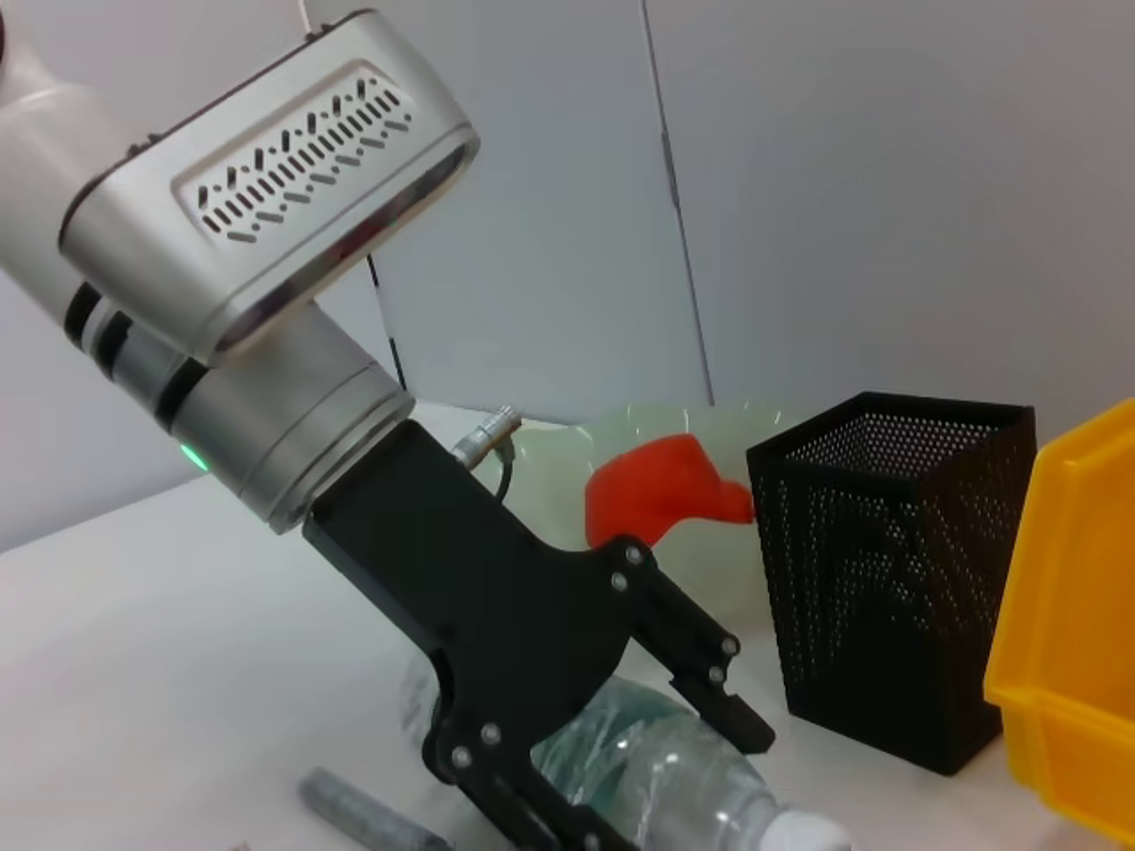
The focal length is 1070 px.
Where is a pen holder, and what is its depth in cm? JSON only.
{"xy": [887, 568], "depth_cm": 35.3}
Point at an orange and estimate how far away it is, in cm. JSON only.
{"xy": [660, 491], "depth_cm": 54.0}
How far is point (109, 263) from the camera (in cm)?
23.0
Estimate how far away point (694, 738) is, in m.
0.311
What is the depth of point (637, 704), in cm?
33.1
